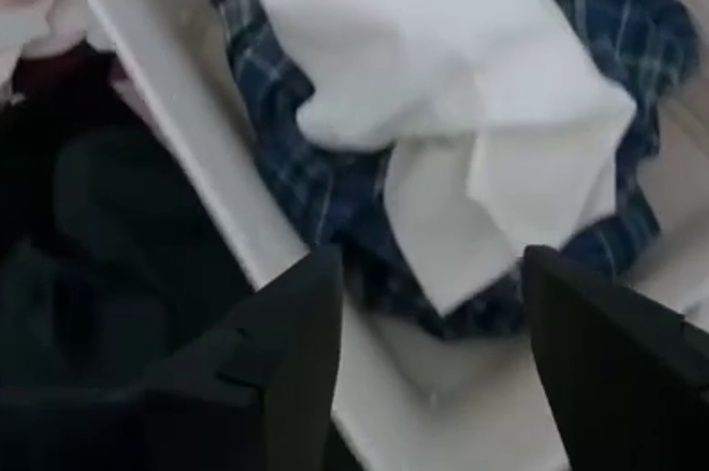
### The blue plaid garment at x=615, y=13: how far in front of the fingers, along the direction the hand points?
Roughly 259 mm

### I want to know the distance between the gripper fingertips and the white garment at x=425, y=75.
Roughly 196 mm

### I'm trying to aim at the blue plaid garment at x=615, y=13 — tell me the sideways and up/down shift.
134 mm right; 21 mm up

